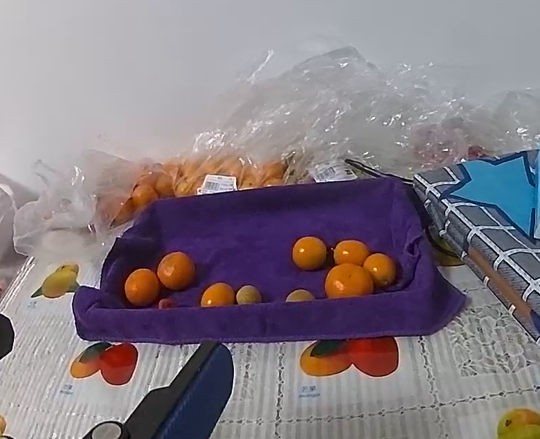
Determine whether the surface at (417, 3) or the surface at (452, 363) is closer to the camera.
the surface at (452, 363)
Could you check which is nearer to the camera, the surface at (118, 205) or the surface at (449, 301)?
the surface at (449, 301)
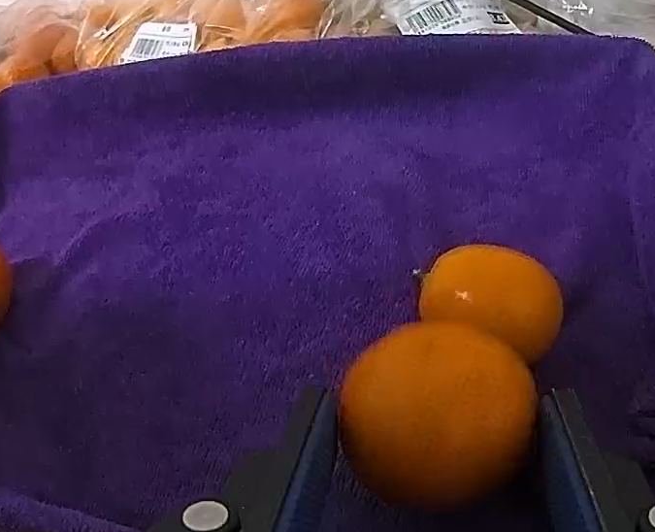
Determine whether the surface at (542, 72) or the surface at (198, 15) is closer to the camera.
the surface at (542, 72)
Could you check which is nearer to the camera, the surface at (229, 58) or the surface at (302, 436)?
the surface at (302, 436)
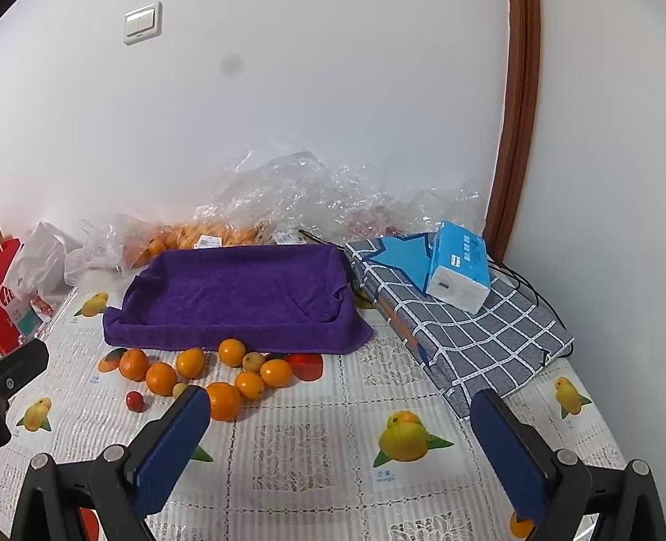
Determine whether the surface at (201, 340) or the surface at (441, 416) is closer to the camera.
the surface at (441, 416)
Could you check which is nearer to the camera, the surface at (421, 416) or the surface at (230, 460)?
the surface at (230, 460)
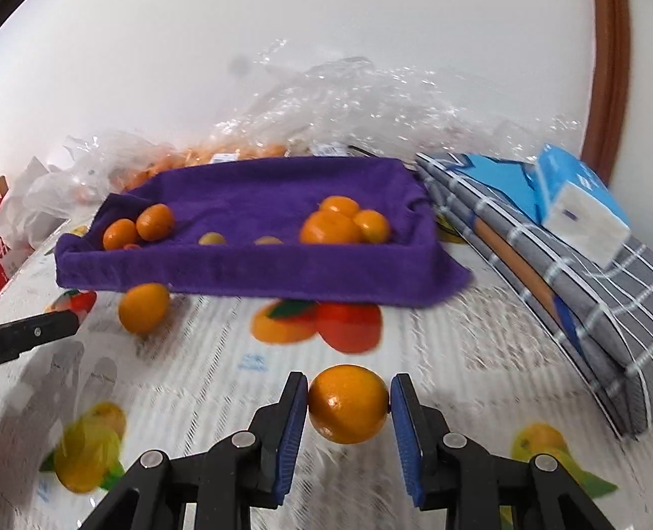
Determine whether the surface at (589, 245) or the surface at (471, 77) is closer to the camera.
the surface at (589, 245)
Could you check which is nearer to the camera, the surface at (123, 468) or the surface at (197, 232)?
the surface at (123, 468)
